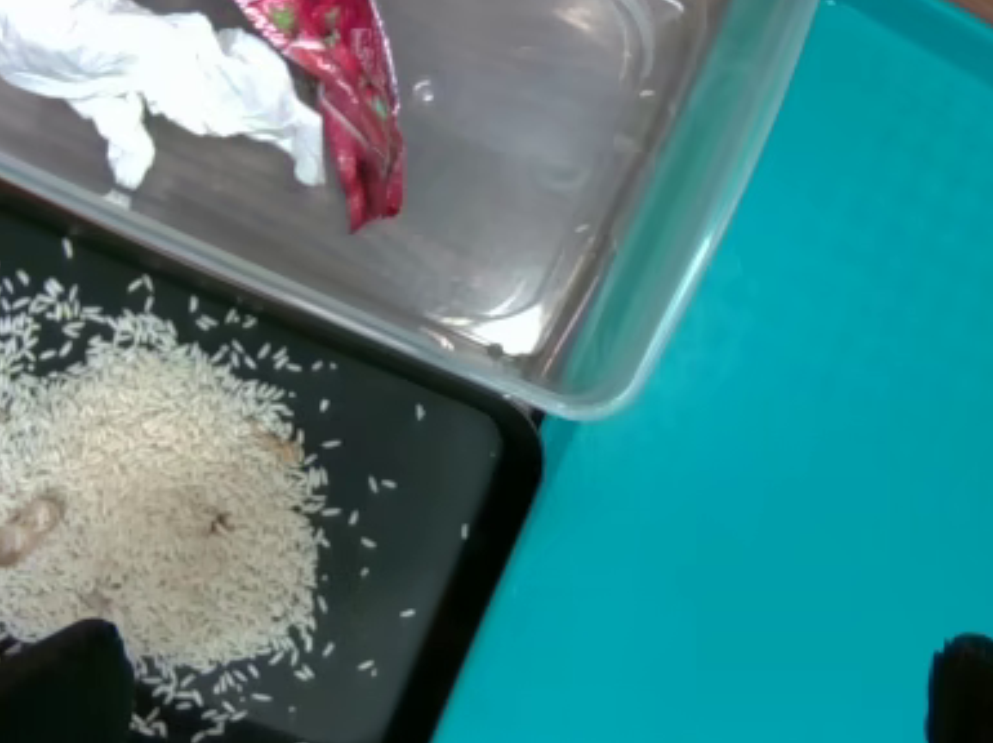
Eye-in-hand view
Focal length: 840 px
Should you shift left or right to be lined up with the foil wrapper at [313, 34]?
Left.
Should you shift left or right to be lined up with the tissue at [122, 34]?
Left.
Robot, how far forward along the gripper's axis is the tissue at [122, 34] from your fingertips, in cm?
22.0 cm.
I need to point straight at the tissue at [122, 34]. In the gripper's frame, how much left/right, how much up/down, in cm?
Left 13.5 cm; up 5.2 cm.
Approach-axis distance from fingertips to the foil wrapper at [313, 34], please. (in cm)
23.5 cm.
